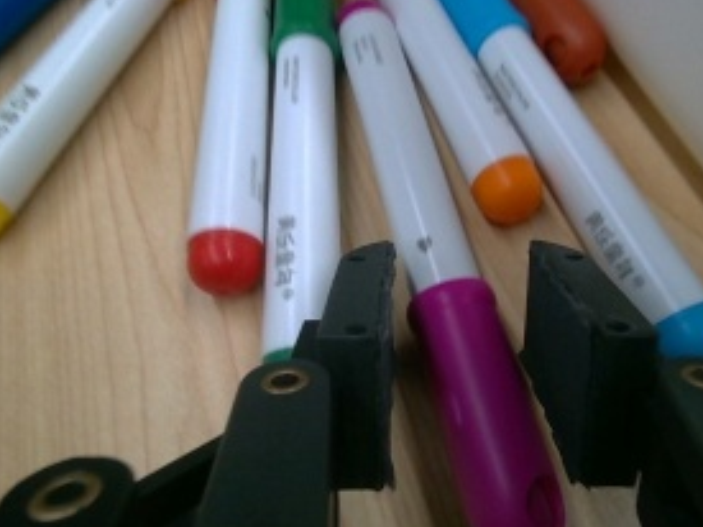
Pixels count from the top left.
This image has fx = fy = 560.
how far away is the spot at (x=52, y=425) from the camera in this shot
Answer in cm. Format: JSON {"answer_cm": 11.1}
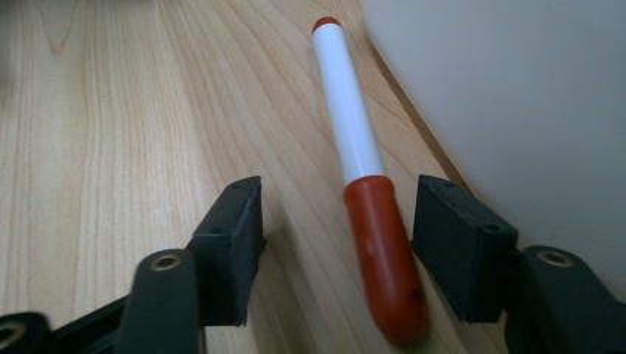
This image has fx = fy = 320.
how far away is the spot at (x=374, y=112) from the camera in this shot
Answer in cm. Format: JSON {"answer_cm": 13.6}
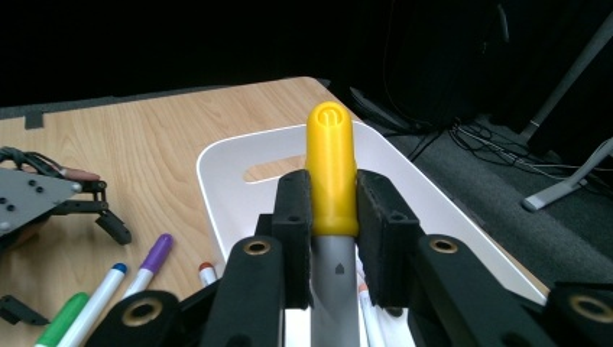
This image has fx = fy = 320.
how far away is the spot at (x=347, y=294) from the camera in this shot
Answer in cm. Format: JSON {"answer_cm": 9.2}
